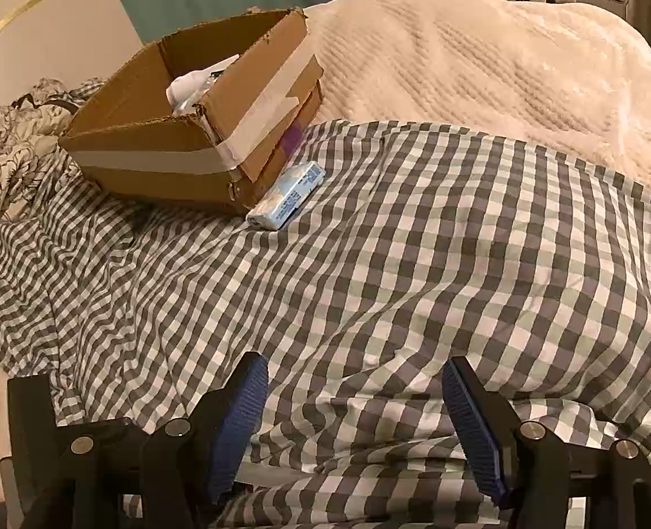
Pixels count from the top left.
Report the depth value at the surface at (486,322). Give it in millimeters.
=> 160 mm.
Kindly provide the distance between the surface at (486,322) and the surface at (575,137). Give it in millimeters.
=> 242 mm.
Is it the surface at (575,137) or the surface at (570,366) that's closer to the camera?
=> The surface at (570,366).
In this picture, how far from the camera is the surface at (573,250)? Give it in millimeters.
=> 157 mm.
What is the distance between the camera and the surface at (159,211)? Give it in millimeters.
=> 427 mm.
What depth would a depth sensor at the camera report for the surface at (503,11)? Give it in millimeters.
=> 383 mm.
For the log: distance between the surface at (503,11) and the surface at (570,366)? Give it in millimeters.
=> 534 mm.
